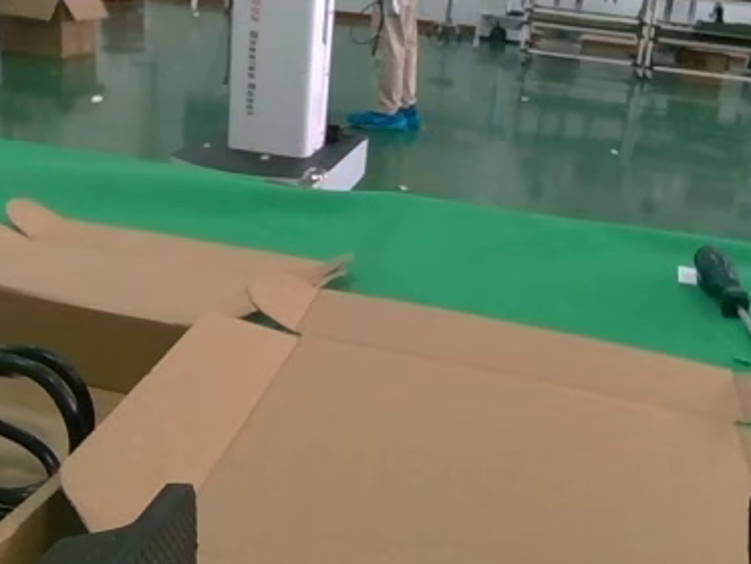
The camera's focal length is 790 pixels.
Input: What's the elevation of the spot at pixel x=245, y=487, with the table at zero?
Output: 0.047 m
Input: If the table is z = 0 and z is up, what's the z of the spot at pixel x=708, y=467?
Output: 0.046 m
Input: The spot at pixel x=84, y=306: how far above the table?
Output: 0.046 m
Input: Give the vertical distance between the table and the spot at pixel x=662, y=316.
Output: 0.000 m
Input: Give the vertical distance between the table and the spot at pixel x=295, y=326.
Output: 0.055 m
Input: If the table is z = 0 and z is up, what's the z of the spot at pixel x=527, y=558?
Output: 0.044 m
